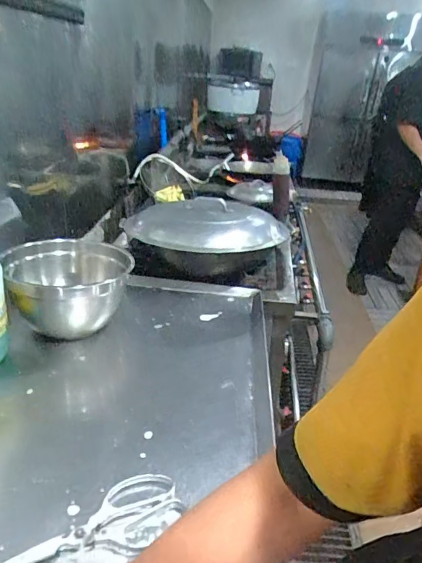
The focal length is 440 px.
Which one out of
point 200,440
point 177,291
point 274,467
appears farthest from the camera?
point 177,291

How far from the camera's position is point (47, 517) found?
0.508 meters

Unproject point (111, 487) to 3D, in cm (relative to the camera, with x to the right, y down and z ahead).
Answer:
(-12.6, 25.9, 55.4)

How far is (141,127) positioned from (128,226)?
1722 mm

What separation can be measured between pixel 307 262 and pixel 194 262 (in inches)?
21.52

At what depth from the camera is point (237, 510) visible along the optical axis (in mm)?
360

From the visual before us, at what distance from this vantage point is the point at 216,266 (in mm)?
1161

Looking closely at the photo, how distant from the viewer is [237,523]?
1.162ft

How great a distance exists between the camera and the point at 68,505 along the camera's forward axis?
52.5cm

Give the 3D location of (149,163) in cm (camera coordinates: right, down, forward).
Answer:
(-25.9, -49.1, 184.3)

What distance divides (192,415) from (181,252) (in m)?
0.495

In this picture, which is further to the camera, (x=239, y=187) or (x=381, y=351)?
(x=239, y=187)

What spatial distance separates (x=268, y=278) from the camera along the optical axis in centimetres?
127.4

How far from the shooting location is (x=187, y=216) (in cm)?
115.2

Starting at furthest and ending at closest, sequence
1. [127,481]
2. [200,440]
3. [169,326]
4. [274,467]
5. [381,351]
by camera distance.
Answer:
[169,326] → [200,440] → [127,481] → [274,467] → [381,351]

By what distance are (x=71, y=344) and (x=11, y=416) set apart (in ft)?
0.620

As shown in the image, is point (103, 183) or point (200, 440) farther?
point (103, 183)

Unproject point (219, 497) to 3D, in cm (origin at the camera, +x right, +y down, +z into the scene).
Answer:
(0.7, 18.6, 38.0)

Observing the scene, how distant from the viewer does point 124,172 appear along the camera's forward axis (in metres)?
2.078

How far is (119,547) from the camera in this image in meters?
0.484

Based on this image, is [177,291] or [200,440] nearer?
[200,440]

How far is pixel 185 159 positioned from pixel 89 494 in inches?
87.16
